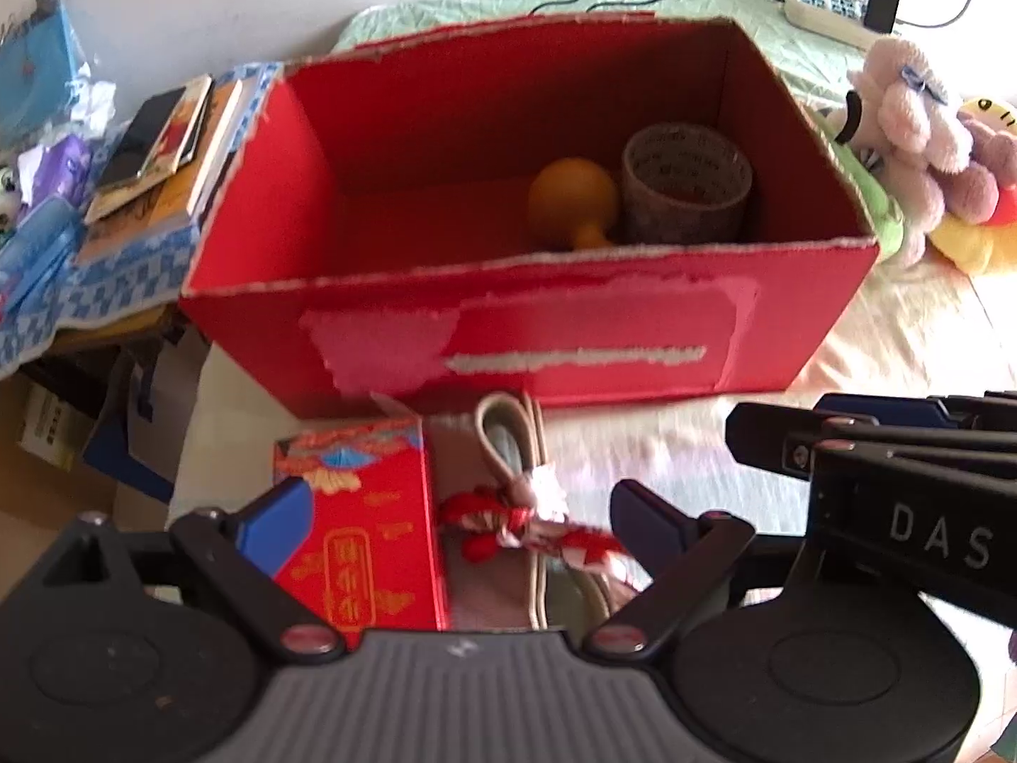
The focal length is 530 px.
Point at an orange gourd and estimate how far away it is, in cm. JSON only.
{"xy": [571, 198], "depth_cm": 28.9}
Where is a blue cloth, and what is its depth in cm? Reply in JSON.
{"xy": [42, 243], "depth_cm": 48.7}
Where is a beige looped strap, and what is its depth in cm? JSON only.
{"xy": [507, 432], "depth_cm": 24.5}
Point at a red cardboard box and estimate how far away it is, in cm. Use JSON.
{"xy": [521, 340], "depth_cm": 21.8}
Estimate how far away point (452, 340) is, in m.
0.218
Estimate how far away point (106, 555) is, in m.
0.071
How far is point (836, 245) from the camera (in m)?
0.158
